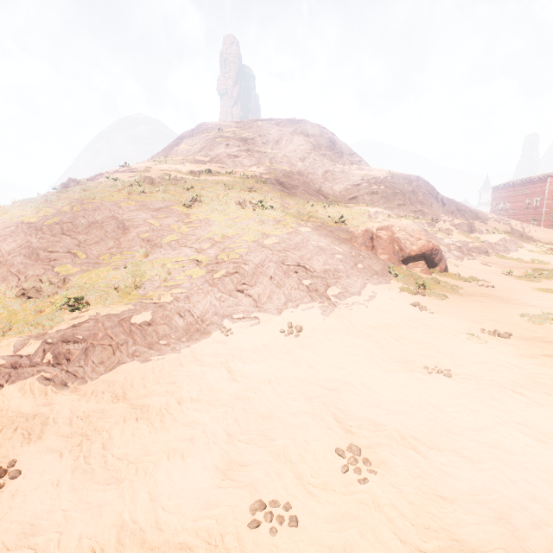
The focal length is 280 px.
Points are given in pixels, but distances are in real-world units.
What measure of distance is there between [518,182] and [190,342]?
7713cm

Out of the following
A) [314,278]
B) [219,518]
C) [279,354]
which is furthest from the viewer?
[314,278]

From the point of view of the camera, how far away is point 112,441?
4.66m

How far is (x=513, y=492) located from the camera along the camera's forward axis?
368cm

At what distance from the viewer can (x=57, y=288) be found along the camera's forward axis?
8.28m

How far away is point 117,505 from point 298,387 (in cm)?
365

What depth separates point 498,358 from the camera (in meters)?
7.22

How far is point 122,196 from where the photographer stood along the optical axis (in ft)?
44.5

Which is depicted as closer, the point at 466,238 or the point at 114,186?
the point at 114,186

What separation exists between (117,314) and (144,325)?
761mm

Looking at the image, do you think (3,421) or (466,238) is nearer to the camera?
(3,421)

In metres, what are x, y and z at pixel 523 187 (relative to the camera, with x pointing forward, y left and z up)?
(57.44, -51.25, 18.58)

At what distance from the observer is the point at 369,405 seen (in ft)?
18.0

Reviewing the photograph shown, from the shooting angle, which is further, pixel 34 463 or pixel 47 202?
pixel 47 202

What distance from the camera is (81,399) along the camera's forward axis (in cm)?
573

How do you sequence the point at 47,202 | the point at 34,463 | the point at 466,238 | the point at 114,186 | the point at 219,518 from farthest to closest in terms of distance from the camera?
1. the point at 466,238
2. the point at 114,186
3. the point at 47,202
4. the point at 34,463
5. the point at 219,518

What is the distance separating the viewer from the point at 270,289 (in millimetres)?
10086

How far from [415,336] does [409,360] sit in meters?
1.65

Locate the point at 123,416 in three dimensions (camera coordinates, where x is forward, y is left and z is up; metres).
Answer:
(5.23, 2.90, -2.64)

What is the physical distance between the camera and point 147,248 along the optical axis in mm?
11008

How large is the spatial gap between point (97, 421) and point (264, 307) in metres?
5.60

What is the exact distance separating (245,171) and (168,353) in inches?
1115

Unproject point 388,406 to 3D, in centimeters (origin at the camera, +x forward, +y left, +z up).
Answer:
(544, -220, -256)
